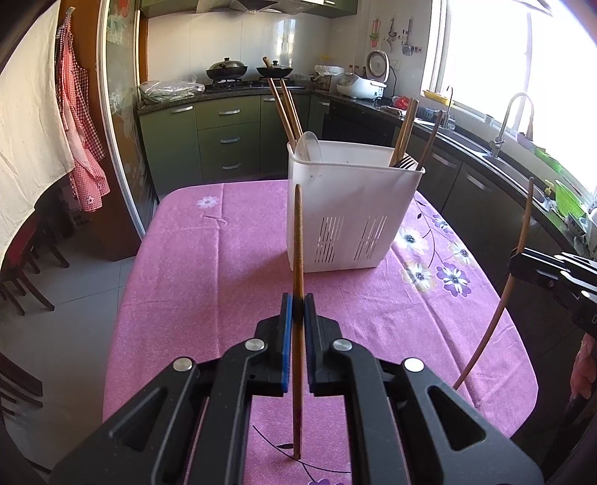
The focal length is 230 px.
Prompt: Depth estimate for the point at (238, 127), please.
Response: Approx. 148.0 cm.

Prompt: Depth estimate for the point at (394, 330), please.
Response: Approx. 24.6 cm.

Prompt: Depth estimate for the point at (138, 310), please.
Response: Approx. 23.4 cm.

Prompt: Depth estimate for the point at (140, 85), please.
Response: Approx. 102.6 cm.

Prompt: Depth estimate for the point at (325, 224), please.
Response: Approx. 24.4 cm.

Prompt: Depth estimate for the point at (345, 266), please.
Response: Approx. 30.5 cm.

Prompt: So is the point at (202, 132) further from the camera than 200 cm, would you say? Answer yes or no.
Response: No.

